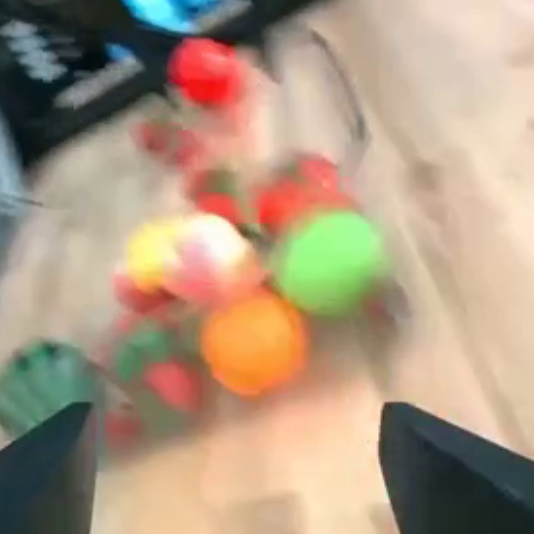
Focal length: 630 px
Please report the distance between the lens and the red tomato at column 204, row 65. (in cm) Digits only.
58.6
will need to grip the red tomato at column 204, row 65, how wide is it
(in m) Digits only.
0.071
